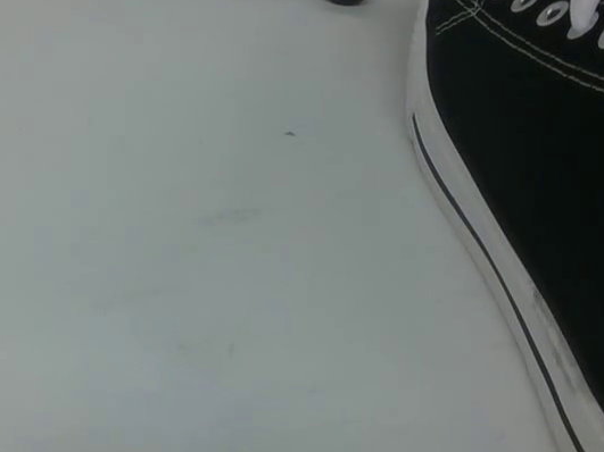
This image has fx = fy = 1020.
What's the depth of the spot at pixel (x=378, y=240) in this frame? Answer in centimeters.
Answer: approximately 33.6 centimeters
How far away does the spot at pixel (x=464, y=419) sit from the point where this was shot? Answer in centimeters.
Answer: approximately 28.2 centimeters
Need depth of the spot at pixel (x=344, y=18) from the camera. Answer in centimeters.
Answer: approximately 44.3 centimeters
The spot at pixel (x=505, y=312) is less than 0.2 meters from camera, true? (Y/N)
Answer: N
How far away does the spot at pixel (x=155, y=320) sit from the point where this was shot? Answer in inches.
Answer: approximately 11.8 inches
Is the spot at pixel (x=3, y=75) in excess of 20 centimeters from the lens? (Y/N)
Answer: Y
